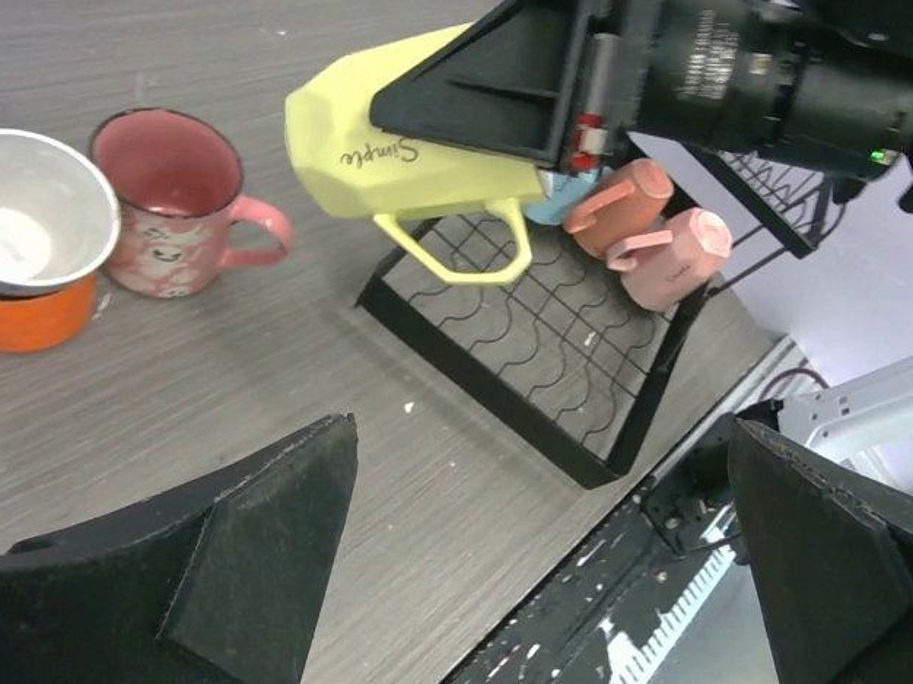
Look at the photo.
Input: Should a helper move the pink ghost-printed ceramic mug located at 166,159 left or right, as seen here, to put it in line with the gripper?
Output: right
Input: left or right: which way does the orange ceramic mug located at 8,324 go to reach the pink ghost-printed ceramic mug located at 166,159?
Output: right
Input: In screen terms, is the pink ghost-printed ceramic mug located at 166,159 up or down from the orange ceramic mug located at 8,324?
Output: up
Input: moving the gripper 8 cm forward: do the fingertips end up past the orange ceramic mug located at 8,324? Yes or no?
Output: no
